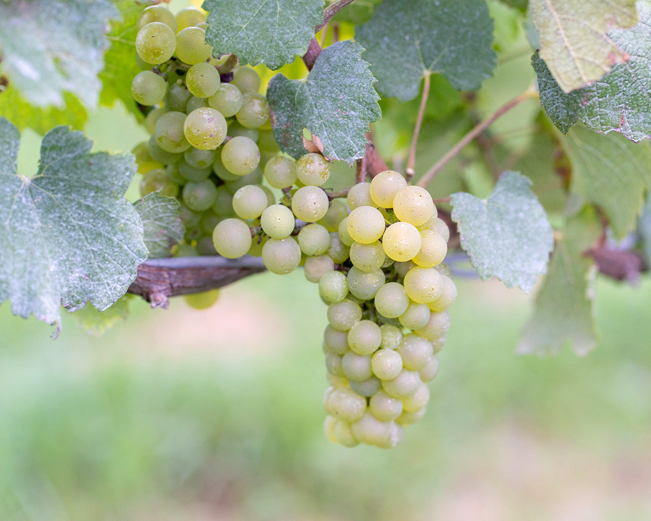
The maximum extent of the grape stem seen at (474, 135) is roughly 65 mm.
The grapevine leaf seen at (566, 294) and the unripe green grape seen at (414, 205) are 179 mm apart.
Side to side, the width of the grape stem seen at (474, 135) is about 3 mm.
